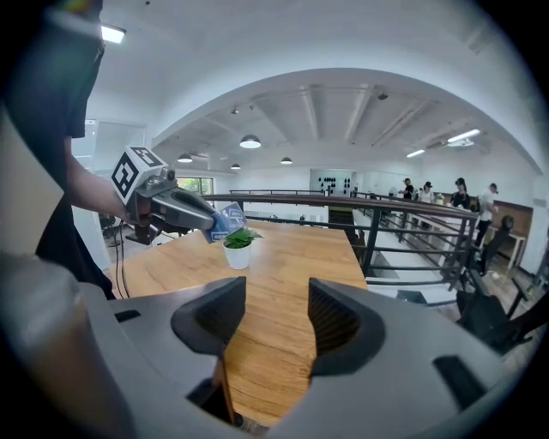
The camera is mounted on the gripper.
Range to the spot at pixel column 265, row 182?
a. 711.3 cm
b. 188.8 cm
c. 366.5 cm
a
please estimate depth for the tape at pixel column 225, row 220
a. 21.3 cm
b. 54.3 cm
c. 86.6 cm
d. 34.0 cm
a
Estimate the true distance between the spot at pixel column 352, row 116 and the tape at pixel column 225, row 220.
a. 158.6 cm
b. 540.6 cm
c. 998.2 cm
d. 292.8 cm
b
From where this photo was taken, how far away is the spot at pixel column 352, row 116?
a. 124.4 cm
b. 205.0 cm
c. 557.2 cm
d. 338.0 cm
d
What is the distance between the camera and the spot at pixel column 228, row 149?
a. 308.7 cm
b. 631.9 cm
b
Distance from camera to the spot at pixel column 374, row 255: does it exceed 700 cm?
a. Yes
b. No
b
